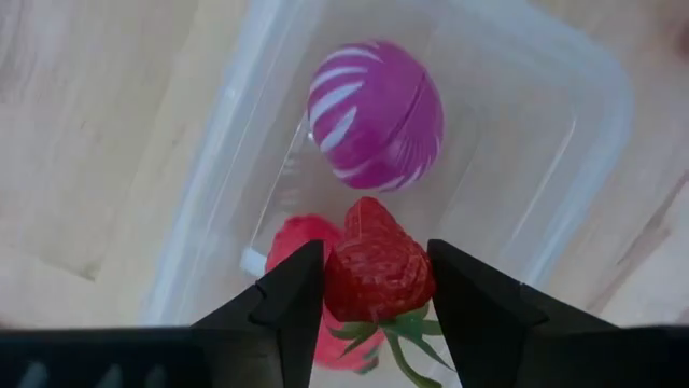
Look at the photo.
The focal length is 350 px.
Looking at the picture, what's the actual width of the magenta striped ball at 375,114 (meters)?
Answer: Close to 0.049 meters.
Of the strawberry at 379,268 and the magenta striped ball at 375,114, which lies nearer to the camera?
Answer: The strawberry is the nearer one.
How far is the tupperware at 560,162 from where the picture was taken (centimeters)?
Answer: Around 16.2 centimeters.
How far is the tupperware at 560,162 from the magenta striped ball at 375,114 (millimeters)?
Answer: About 103 millimeters, straight-line.
